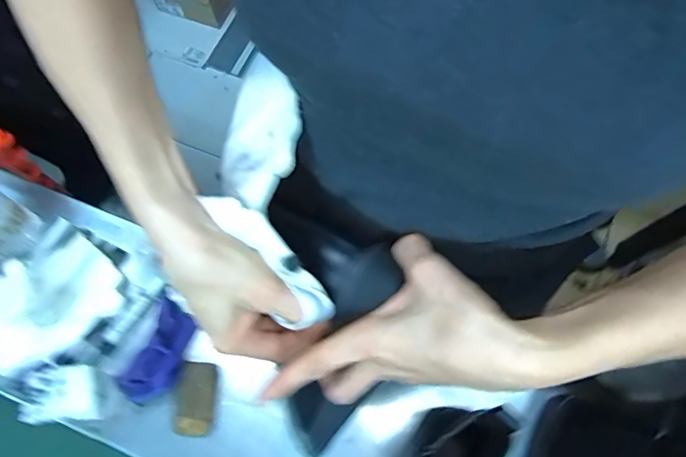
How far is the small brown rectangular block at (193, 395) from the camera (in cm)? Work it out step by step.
Opposite edges: (197, 362), (193, 437)
Real size ~ 8.0 cm
Size in pixels = sqrt((197 - 193)**2 + (437 - 362)**2) = 75 px
Focal length ~ 460 px
Depth = focal length * real size / size in pixels = 460 * 8.0 / 75 = 49.1 cm
